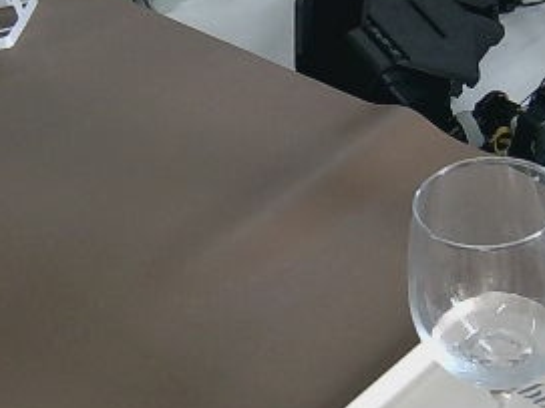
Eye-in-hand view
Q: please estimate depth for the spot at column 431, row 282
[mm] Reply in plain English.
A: Its depth is about 395 mm.
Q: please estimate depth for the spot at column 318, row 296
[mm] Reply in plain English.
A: Its depth is about 659 mm.
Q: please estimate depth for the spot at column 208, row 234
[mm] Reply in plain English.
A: Its depth is about 744 mm.
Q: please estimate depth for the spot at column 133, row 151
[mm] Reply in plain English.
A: Its depth is about 872 mm.
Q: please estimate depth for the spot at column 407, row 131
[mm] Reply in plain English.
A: Its depth is about 795 mm.
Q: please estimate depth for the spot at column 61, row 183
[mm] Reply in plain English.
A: Its depth is about 851 mm.
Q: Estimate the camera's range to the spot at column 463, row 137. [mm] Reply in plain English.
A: That's 923 mm.
